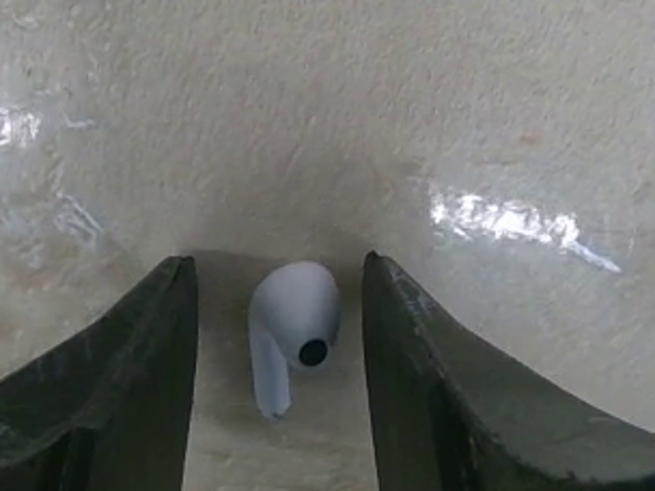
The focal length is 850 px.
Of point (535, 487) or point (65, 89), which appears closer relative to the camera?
point (535, 487)

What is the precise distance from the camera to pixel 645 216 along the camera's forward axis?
15.1cm

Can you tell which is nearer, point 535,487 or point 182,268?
point 535,487

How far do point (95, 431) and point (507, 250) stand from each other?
0.095 m

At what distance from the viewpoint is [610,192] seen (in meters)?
0.149

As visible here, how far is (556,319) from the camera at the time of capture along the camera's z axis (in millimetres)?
158

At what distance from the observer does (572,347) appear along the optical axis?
0.160 meters

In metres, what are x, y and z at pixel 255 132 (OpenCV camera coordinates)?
(-0.012, -0.019, 0.141)

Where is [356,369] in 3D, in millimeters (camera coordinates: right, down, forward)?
(5, 23, 160)

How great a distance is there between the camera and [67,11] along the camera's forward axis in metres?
0.132

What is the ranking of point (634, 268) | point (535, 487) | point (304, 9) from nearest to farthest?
point (535, 487)
point (304, 9)
point (634, 268)

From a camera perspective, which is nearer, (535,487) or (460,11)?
(535,487)

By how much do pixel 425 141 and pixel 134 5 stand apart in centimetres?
5.3

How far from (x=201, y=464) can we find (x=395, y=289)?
0.215 ft

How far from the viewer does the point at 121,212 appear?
146 millimetres

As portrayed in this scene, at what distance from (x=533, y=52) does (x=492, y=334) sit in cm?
5.2

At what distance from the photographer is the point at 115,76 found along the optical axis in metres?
0.137

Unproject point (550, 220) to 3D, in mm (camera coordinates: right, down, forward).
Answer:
(39, -5, 150)

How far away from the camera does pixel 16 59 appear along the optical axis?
0.442 feet

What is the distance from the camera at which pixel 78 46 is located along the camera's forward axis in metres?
0.134

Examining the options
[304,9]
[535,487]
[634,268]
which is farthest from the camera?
[634,268]

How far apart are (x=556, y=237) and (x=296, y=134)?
50mm

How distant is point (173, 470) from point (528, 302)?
7.1cm
